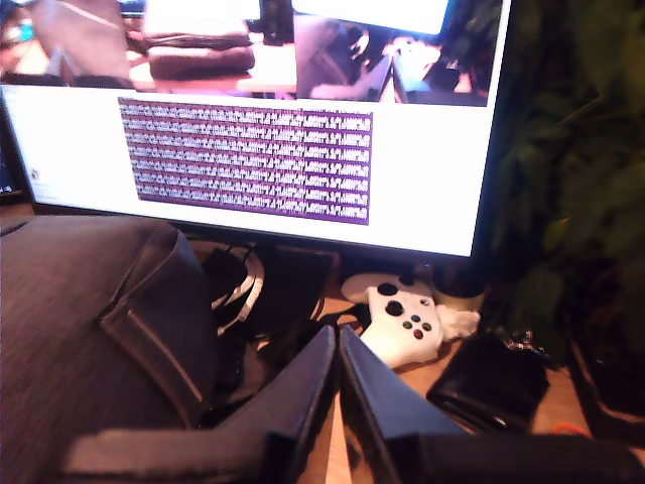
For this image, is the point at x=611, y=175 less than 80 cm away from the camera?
Yes
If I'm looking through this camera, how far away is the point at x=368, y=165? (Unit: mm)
437 mm, roughly.
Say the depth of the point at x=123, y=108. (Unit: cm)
Looks like 48.0 cm.
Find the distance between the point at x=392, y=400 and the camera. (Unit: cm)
It's 8.8 cm away.
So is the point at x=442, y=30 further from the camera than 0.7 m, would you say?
No
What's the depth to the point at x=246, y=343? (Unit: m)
Approximately 0.506 m.
